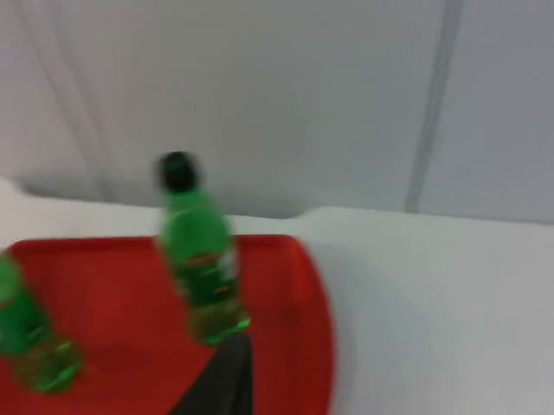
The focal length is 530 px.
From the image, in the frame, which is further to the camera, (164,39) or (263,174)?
(263,174)

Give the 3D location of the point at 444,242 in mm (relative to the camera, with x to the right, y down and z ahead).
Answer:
(198, 23, 621)

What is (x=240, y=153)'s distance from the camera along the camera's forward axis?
60.6cm

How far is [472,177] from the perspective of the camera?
58.3cm

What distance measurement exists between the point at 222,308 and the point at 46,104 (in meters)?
0.32

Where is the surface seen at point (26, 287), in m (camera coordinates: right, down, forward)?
(-0.201, 0.052, 0.429)

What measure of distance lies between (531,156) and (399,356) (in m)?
0.24

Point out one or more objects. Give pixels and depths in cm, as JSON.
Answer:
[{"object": "capped bottle", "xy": [197, 256], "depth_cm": 41.5}, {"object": "tray", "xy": [286, 294], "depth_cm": 58.0}]

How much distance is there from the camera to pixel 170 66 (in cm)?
52.1

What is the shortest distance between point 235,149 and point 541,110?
0.31 m

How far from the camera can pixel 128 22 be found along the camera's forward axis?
19.29 inches

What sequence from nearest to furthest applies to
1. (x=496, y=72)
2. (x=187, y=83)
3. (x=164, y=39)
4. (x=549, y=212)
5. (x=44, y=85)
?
(x=496, y=72) → (x=164, y=39) → (x=187, y=83) → (x=44, y=85) → (x=549, y=212)

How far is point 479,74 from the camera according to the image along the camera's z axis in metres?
0.47

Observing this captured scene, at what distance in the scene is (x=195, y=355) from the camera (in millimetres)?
538

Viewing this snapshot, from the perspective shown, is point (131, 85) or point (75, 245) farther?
point (75, 245)

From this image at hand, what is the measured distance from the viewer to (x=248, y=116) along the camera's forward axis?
55.7 centimetres

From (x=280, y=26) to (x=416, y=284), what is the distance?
1.016ft

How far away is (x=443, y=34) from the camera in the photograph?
44.5cm
